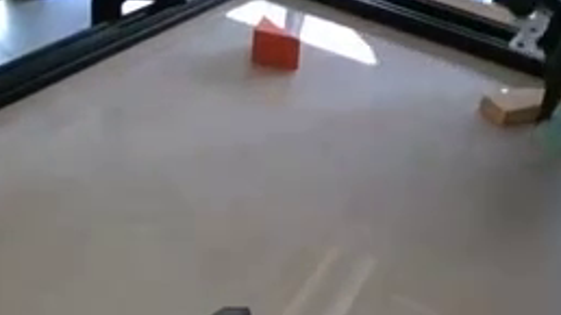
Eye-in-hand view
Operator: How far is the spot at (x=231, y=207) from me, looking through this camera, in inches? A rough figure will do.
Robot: around 18 in
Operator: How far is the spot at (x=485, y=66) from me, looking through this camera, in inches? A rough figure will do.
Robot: around 28 in
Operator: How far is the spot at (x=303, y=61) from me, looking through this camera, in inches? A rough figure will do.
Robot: around 26 in
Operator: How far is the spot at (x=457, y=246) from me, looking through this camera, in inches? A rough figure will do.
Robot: around 18 in
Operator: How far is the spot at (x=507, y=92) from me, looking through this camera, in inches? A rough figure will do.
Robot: around 25 in
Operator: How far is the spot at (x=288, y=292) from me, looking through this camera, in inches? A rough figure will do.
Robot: around 16 in
